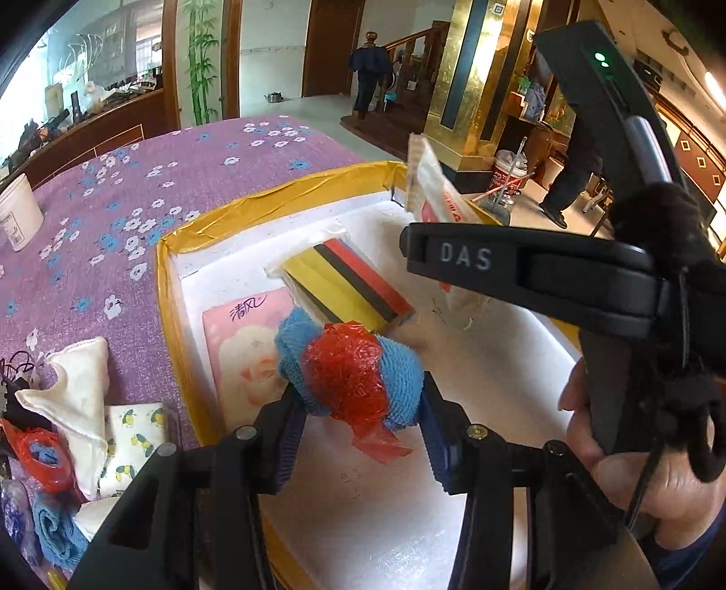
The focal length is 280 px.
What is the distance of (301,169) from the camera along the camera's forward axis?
1.041 feet

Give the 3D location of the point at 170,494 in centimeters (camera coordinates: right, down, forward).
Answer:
(-5.0, 5.0, 4.8)

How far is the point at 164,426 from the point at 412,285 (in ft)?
0.613

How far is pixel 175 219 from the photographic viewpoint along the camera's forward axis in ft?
0.780

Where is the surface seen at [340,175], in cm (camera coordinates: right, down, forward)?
(-1.9, -11.5, 22.8)

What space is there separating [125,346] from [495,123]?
2297mm

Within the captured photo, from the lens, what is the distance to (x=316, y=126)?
2596 millimetres

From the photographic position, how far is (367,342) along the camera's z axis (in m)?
0.104

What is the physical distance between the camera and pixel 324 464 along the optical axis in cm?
12.6

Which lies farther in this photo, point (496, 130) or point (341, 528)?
point (496, 130)

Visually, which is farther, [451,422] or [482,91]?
[482,91]

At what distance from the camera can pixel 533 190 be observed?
2.364 metres

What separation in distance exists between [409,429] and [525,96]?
245.1 cm

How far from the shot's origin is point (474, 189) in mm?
2003

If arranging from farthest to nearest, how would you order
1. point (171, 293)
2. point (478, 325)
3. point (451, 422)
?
point (478, 325) > point (171, 293) > point (451, 422)

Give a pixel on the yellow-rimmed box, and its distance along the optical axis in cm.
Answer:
[282, 194], 20.6 cm

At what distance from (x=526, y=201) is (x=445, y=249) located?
2705 mm

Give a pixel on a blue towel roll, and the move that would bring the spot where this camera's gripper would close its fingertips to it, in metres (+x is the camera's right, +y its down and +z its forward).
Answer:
(349, 371), offset (-0.004, -0.011, -0.031)

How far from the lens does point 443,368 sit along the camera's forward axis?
16.6cm
